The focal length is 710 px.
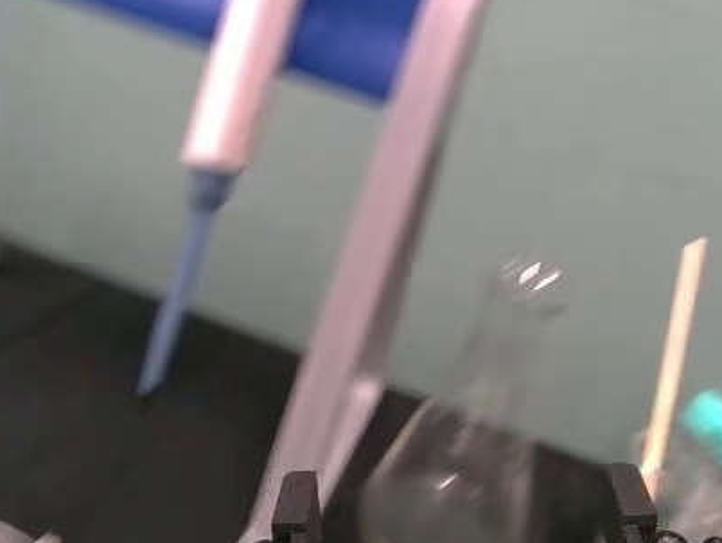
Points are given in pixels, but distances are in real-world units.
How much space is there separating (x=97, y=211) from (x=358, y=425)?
559 mm

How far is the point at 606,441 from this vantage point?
28.49 inches

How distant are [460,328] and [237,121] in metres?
0.49

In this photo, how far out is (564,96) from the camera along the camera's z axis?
2.077 feet

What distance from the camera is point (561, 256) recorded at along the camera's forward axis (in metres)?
0.68

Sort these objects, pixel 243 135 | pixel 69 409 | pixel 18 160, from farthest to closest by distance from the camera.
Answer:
1. pixel 18 160
2. pixel 69 409
3. pixel 243 135

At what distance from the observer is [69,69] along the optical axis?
801mm

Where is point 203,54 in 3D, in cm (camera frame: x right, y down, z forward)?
(-16.3, -22.7, 74.4)

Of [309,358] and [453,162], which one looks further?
[453,162]

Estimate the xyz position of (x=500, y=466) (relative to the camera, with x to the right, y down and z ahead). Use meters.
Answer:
(0.063, 0.088, 0.317)

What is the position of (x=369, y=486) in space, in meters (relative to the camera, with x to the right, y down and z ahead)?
(0.005, 0.105, 0.352)

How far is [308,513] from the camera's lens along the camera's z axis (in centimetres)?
16.4

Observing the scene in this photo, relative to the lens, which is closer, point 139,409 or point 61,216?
point 139,409

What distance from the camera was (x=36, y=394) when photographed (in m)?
0.40

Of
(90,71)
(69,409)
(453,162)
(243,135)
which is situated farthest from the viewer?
(90,71)

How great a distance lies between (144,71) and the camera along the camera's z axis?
774 mm

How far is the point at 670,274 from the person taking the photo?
0.65 meters

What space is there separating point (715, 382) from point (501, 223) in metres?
0.26

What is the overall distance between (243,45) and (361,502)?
22.7 cm

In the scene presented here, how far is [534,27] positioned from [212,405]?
17.31 inches

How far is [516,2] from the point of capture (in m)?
0.63

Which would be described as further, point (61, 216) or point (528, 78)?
point (61, 216)

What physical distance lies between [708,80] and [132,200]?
0.62m
